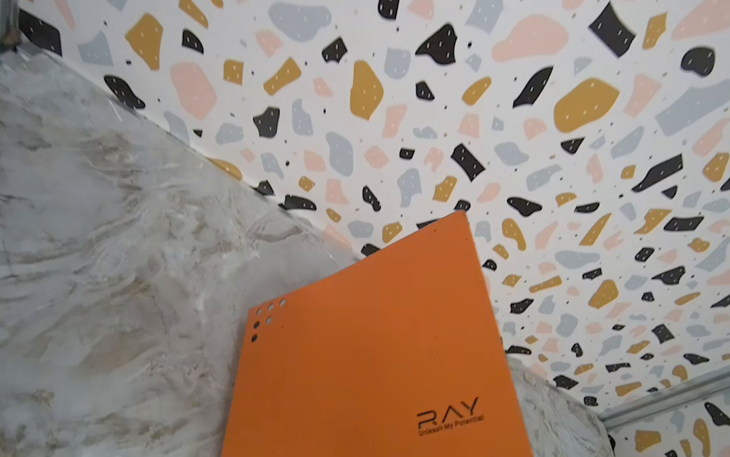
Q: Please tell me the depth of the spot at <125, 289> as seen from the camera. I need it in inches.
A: around 13.6 inches
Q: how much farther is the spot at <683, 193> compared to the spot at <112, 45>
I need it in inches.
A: around 3.2 inches
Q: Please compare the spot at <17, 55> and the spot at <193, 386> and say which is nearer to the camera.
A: the spot at <193, 386>
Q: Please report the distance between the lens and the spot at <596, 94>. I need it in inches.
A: around 19.0 inches
